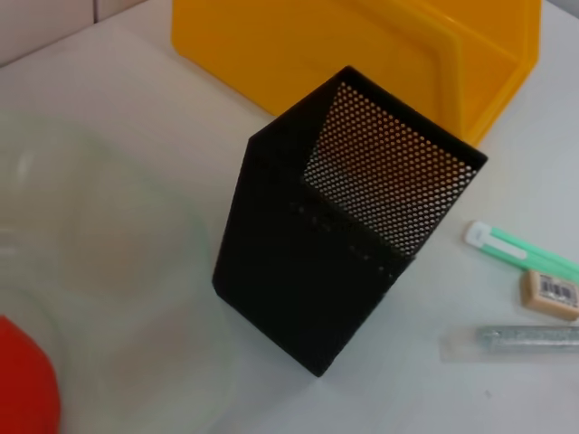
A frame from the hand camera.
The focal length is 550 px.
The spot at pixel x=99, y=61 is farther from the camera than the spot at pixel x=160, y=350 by 4 in.
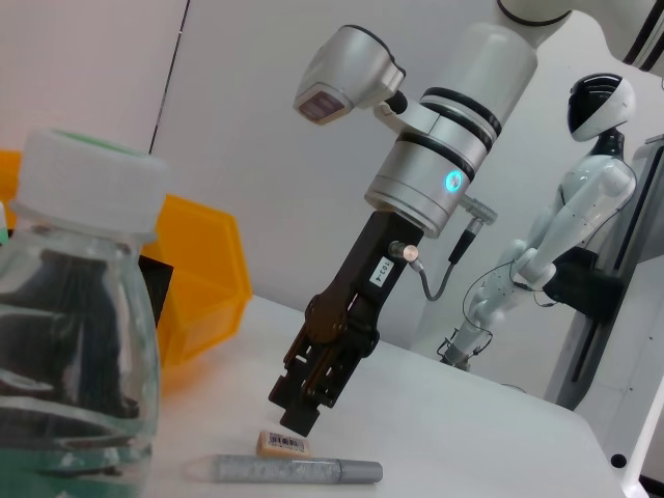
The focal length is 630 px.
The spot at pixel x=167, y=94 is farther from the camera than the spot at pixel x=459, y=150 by 15 in.
